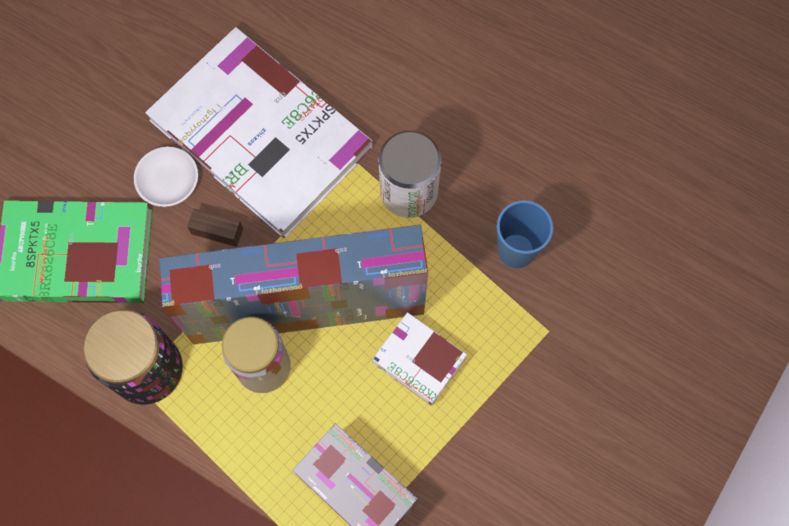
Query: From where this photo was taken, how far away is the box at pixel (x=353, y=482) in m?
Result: About 1.17 meters from the camera.
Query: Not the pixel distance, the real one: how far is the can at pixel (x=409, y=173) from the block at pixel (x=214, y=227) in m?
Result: Close to 0.26 meters.
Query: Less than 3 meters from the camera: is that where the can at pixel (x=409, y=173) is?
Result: yes
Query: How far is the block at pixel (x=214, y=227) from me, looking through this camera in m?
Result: Close to 1.30 meters.
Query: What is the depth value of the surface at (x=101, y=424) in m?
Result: 2.02 meters from the camera.
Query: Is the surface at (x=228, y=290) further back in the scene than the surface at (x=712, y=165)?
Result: no
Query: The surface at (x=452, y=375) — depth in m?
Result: It's about 1.25 meters away.
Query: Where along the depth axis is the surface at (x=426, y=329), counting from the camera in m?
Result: Around 1.26 meters.
